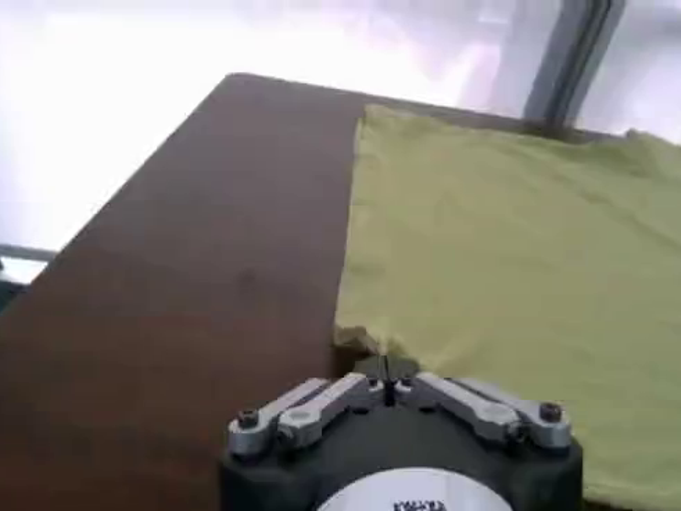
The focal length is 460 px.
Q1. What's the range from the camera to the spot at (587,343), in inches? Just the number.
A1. 13.0

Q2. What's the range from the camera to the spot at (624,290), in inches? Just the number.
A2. 15.0

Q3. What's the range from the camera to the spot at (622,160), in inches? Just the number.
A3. 23.7

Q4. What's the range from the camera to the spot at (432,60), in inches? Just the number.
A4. 31.6

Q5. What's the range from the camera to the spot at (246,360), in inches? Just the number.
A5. 11.4

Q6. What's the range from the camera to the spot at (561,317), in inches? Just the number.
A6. 13.7

